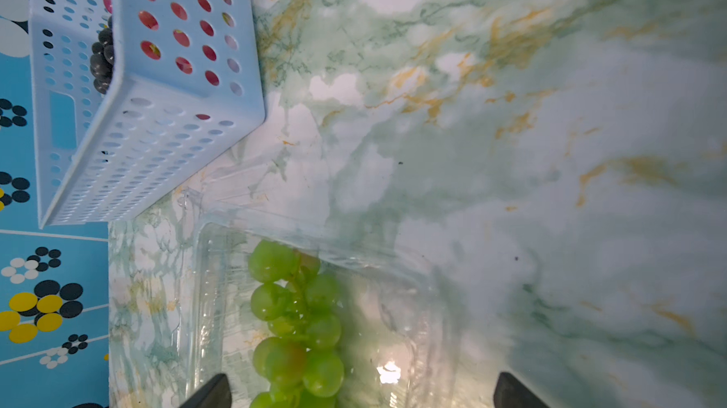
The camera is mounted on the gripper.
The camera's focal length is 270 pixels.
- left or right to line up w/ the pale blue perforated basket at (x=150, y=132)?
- left
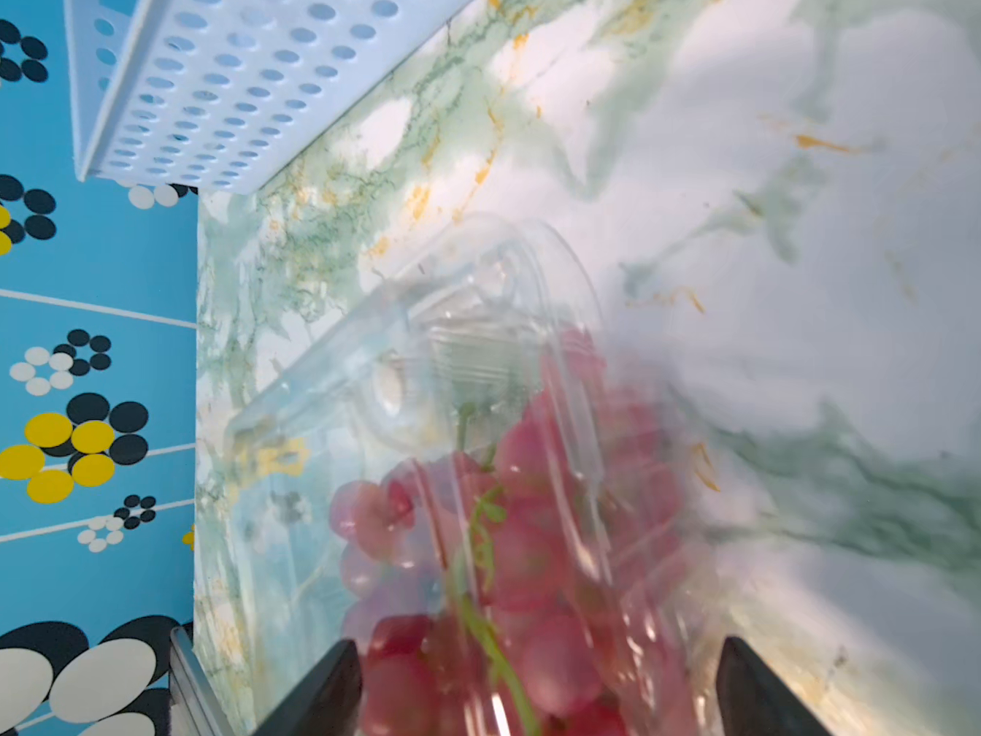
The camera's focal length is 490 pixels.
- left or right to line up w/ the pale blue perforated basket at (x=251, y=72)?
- left
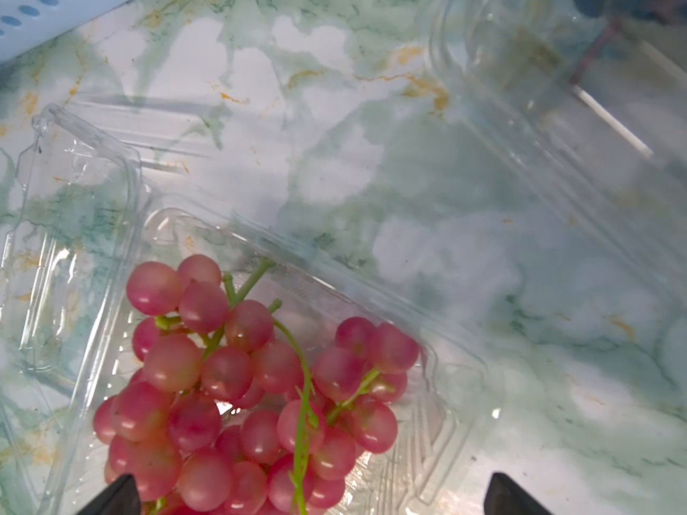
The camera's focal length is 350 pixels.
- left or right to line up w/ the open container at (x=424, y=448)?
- right
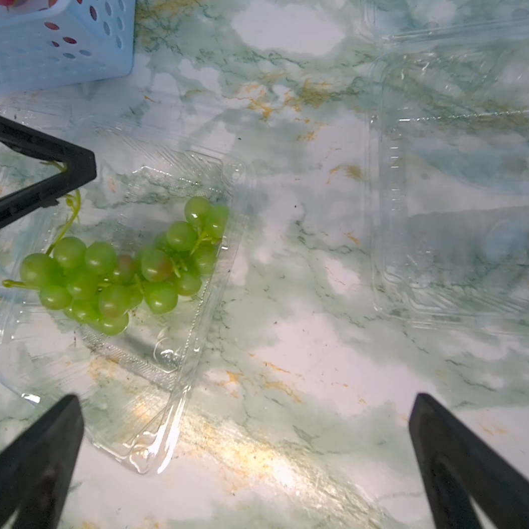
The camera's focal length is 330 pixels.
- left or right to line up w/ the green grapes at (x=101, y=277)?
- left
